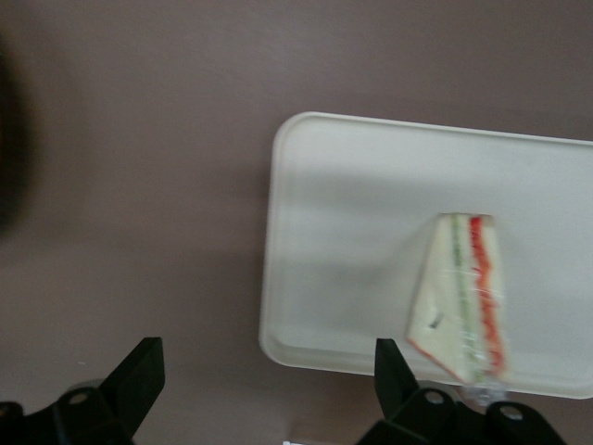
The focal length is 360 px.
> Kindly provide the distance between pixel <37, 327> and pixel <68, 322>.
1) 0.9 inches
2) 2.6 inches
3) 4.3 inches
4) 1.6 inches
4
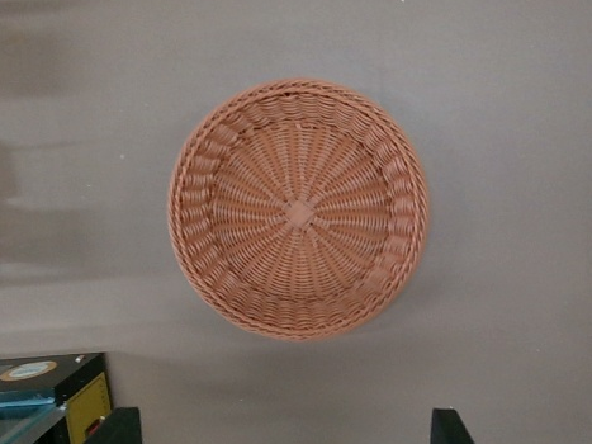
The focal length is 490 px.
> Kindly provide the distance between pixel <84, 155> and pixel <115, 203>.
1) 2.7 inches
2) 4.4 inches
1
